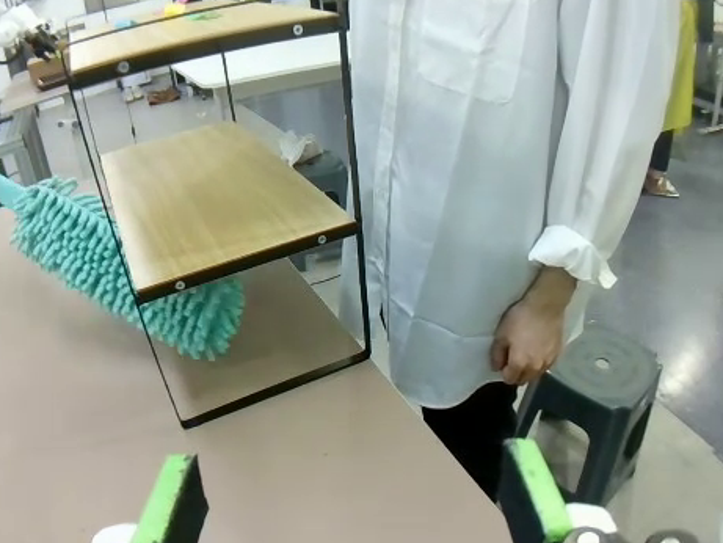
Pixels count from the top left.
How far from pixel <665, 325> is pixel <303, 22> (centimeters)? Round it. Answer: 186 centimeters
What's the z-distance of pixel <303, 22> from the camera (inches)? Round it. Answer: 15 inches
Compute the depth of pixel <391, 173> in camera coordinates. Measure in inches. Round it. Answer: 27 inches
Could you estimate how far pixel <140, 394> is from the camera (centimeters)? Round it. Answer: 55 centimeters
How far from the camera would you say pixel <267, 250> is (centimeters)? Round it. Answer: 47 centimeters
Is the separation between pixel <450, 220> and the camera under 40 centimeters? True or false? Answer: false
